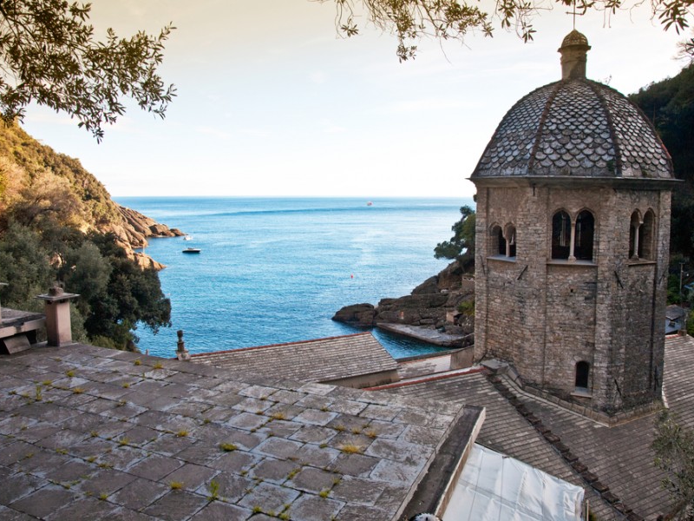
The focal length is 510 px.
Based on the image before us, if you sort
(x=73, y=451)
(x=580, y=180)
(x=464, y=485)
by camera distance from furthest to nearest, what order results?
(x=580, y=180) → (x=464, y=485) → (x=73, y=451)

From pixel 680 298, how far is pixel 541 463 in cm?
3327

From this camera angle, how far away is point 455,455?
5775 millimetres

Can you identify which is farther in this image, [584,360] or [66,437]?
[584,360]

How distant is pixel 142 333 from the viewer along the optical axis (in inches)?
1841

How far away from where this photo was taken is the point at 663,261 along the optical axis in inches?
592

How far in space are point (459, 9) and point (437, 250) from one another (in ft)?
200

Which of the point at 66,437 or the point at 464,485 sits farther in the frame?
the point at 464,485

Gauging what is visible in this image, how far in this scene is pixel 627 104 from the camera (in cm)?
1542

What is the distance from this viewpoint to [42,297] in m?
9.07

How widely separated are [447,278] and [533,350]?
143 feet

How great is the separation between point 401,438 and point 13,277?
25.3m

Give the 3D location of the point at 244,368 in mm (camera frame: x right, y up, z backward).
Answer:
(-3370, -3547, -16862)

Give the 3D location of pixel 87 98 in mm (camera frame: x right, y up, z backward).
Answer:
(-3632, 2263, -7196)

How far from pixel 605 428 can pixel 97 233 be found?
3309 centimetres

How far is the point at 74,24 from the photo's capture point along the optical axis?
6.70 m

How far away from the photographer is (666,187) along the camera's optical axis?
48.3ft

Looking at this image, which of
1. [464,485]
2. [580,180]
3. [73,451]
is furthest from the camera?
[580,180]

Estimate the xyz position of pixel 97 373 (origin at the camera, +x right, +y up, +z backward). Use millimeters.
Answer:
(-3762, -1709, -7763)

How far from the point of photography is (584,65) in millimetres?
16428

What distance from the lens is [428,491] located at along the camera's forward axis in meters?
5.14

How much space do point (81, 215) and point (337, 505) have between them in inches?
1627

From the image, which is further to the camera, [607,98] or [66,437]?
[607,98]
